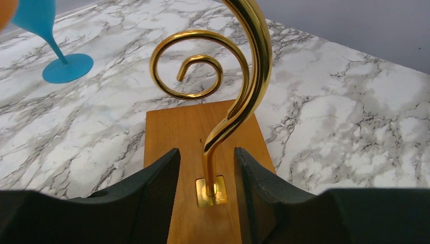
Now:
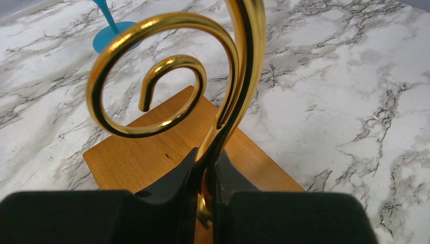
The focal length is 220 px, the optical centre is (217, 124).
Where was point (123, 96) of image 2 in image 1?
[66, 119]
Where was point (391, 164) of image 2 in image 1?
[291, 161]
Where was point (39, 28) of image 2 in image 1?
out of view
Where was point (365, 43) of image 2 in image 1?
[280, 66]
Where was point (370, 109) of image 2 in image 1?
[279, 118]
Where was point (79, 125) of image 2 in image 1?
[19, 147]
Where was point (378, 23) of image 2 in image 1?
[292, 49]
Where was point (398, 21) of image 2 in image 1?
[307, 48]
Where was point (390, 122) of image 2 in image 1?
[293, 128]
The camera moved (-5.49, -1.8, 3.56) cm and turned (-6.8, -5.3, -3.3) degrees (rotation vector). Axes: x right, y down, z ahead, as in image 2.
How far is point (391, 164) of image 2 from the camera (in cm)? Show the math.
Same point in image 1: (291, 161)
Lens distortion: small
With the camera's turn undone = (291, 161) rotated by (6.8, 5.3, 3.3) degrees = (312, 140)
Shift in x = 312 - 391 = -79 px
Pixels from centre = 312 - 217 = 95 px
Depth = (focal length * move right - pixels from centre * move ahead) / shift = (220 * (-5.49) - 95 * 3.56) / (-79) = (-1207.8 - 338.2) / (-79) = -1546 / (-79) = 19.6 cm
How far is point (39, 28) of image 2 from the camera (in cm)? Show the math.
Same point in image 1: out of view, so can't triangulate
Depth by eye: about 34.4 cm
